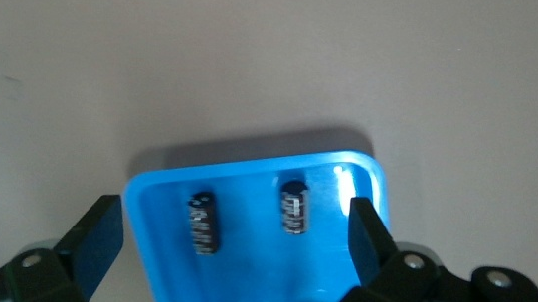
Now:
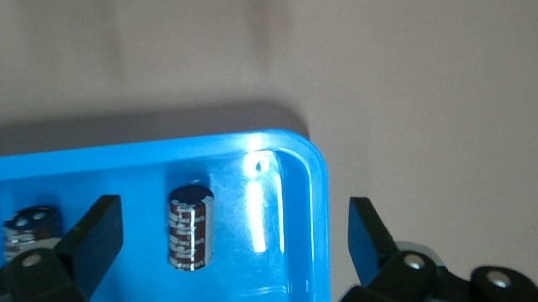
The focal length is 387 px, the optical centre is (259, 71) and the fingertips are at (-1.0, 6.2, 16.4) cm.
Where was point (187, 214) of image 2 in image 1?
[292, 201]
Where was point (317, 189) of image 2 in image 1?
[378, 188]
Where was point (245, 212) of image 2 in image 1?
[330, 198]
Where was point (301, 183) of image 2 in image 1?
[367, 183]
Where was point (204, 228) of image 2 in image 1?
[303, 210]
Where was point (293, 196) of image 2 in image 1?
[362, 190]
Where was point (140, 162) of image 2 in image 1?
[261, 170]
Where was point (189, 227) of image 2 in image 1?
[293, 209]
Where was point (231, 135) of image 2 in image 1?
[317, 154]
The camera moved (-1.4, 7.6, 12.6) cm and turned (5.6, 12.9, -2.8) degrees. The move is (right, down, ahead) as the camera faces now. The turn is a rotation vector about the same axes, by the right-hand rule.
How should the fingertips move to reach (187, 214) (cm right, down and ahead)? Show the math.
In image 1: (292, 201)
Lens distortion: small
With the camera's turn undone = (292, 201) rotated by (-5.6, -12.9, 2.8) degrees = (196, 245)
Disparity in y = 245 − 214 = 31 px
Pixels from centre = 245 − 71 = 174 px
Depth = (focal length × move down − pixels from centre × move ahead) ÷ disparity = (387 × 7.6 − 174 × 12.6) ÷ 31 = (2941.2 − 2192.4) ÷ 31 = 748.8 ÷ 31 = 24.2 cm
Right of the camera = (x − centre x) × depth ÷ focal length = (187 − 259) × 24.2 ÷ 387 = -4.5 cm
Down from the camera = (y − centre y) × depth ÷ focal length = (214 − 71) × 24.2 ÷ 387 = 8.9 cm
From the fingertips = (right, down, depth) − fingertips = (-4.5, 8.9, 24.2) − (-1.0, 6.2, 16.4) = (-3.5, 2.7, 7.8) cm
Between the fingers? no
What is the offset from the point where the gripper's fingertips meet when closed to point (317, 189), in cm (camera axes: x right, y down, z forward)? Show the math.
In image 1: (378, 188)
Lens distortion: small
With the camera's turn undone = (378, 188) rotated by (-5.6, -12.9, 2.8) degrees = (283, 229)
Disparity in y = 229 − 189 = 40 px
Pixels from centre = 229 − 71 = 158 px
Depth = (focal length × move down − pixels from centre × move ahead) ÷ disparity = (387 × 7.6 − 158 × 12.6) ÷ 40 = (2941.2 − 1990.8) ÷ 40 = 950.4 ÷ 40 = 23.8 cm
Right of the camera = (x − centre x) × depth ÷ focal length = (317 − 259) × 23.8 ÷ 387 = 3.6 cm
Down from the camera = (y − centre y) × depth ÷ focal length = (189 − 71) × 23.8 ÷ 387 = 7.3 cm
From the fingertips = (right, down, depth) − fingertips = (3.6, 7.3, 23.8) − (-1.0, 6.2, 16.4) = (4.6, 1.1, 7.4) cm
Between the fingers? no
